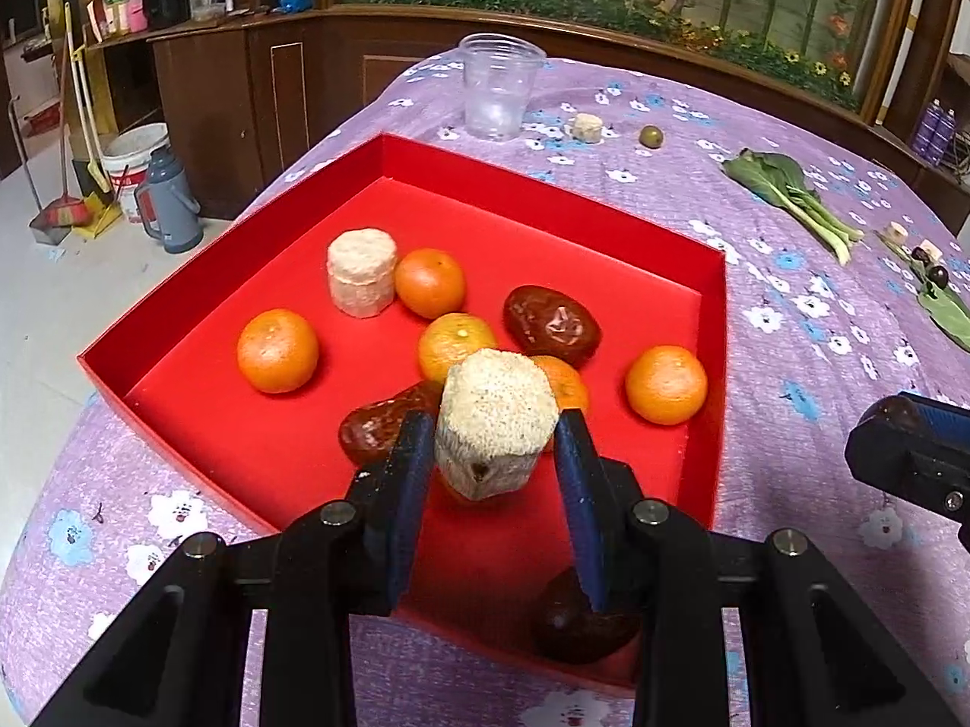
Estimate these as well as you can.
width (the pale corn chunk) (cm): 3
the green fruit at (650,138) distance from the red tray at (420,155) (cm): 27
